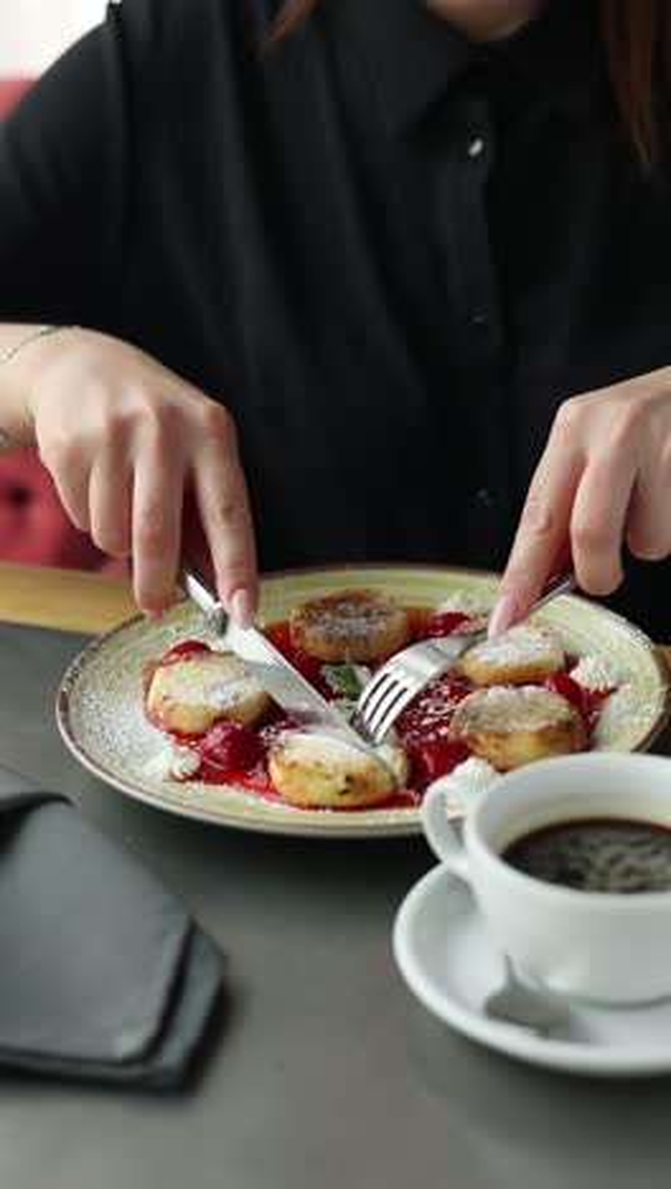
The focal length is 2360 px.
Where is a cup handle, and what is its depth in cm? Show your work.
Position in the image: (443, 826)
Endpoints: (435, 783), (461, 877)
Size in pixels = √((461 - 435)² + (877 - 783)²) = 98 px
Physical size ≈ 3.6 cm
Depth = focal length · physical size / size in pixels = 2360 · 3.6 / 98 = 86.7 cm
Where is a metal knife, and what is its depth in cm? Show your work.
Position in the image: (268, 664)
Endpoints: (179, 572), (377, 758)
Size in pixels = √((377 - 179)² + (758 - 572)²) = 272 px
Physical size ≈ 12.0 cm
Depth = focal length · physical size / size in pixels = 2360 · 12.0 / 272 = 104.1 cm
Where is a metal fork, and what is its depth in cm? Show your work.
Position in the image: (423, 669)
Endpoints: (352, 720), (570, 572)
Size in pixels = √((570 - 352)² + (720 - 572)²) = 263 px
Physical size ≈ 11.6 cm
Depth = focal length · physical size / size in pixels = 2360 · 11.6 / 263 = 104.1 cm
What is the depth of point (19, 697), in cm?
112.7
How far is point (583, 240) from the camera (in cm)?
133.4
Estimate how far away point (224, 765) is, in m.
1.02
